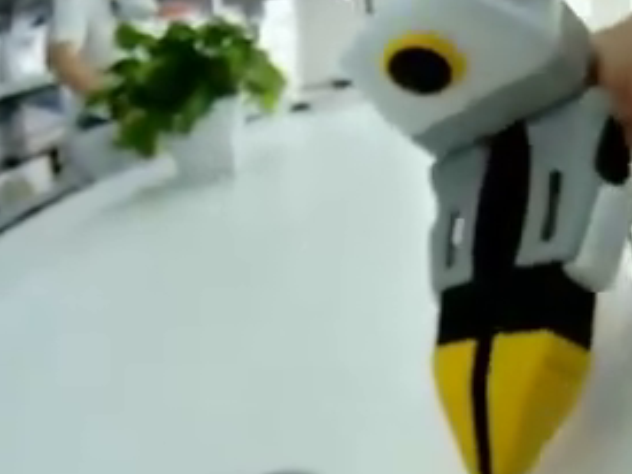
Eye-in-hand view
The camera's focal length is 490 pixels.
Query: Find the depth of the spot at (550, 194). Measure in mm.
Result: approx. 144 mm
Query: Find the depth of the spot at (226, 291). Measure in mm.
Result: approx. 360 mm
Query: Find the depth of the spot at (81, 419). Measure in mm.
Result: approx. 244 mm
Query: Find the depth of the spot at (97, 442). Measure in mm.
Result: approx. 221 mm
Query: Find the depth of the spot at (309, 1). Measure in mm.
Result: approx. 4864 mm
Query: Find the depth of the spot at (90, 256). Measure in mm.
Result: approx. 560 mm
